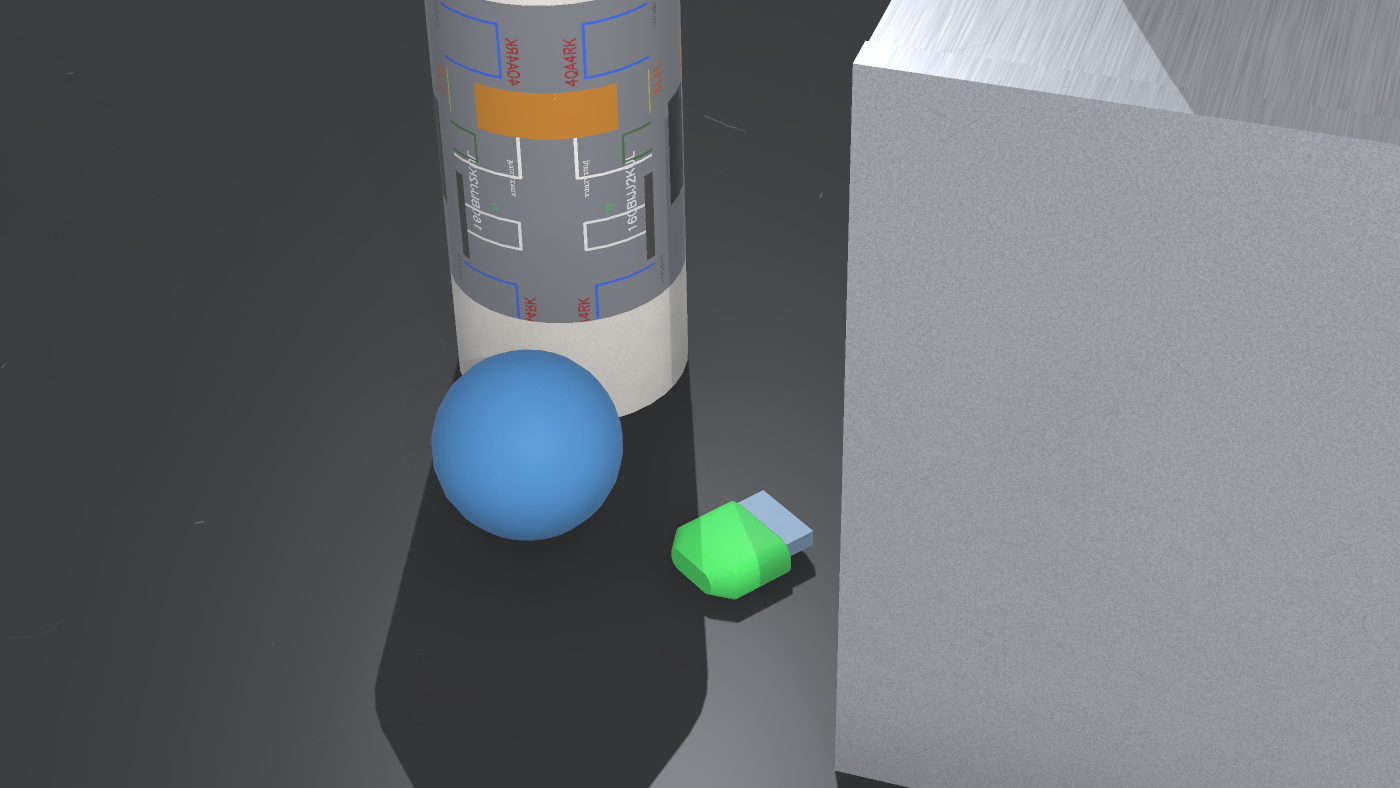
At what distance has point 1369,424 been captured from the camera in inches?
20.79

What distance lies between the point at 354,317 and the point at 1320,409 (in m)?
0.39

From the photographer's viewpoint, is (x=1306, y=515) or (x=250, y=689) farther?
(x=250, y=689)

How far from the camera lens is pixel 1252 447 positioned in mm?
542

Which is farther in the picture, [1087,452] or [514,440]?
[514,440]

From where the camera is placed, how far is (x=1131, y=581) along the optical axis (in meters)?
0.58

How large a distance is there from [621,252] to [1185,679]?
0.23 metres

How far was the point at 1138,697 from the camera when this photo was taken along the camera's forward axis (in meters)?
0.60

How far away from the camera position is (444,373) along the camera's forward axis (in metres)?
0.79

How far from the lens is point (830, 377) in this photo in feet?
2.58

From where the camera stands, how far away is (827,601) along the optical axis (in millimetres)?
701

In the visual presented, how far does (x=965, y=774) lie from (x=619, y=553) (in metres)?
0.14

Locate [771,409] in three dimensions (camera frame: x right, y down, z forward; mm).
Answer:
(23, 5, 774)

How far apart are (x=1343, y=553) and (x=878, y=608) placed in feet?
0.39

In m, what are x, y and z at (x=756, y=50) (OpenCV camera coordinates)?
(0.022, -0.137, 0.959)

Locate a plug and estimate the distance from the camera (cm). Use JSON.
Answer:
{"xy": [739, 546], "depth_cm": 70.3}

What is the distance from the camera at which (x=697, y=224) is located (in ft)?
2.82

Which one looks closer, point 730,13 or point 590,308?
point 590,308
